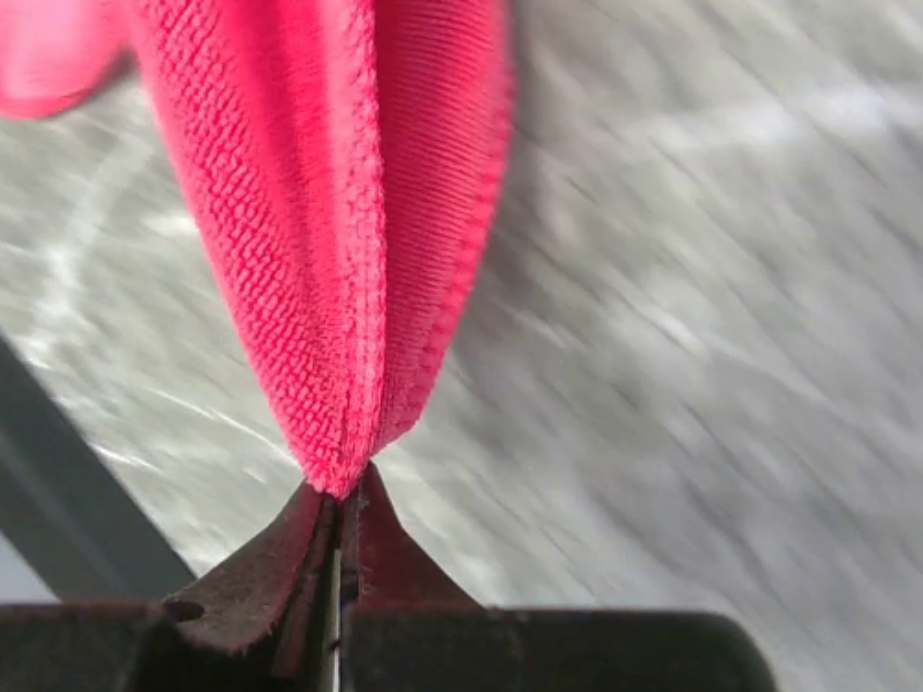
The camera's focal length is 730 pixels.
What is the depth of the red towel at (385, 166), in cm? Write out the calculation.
True size ≈ 5.4 cm
Edge pixels: (200, 230), (508, 124)
Apparent size = √((508 - 200)² + (230 - 124)²) = 326 px
Depth = focal length · true size / apparent size = 730 · 5.4 / 326 = 12.1 cm
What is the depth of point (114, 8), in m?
0.17
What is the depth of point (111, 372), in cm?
24.8
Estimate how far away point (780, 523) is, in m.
0.16
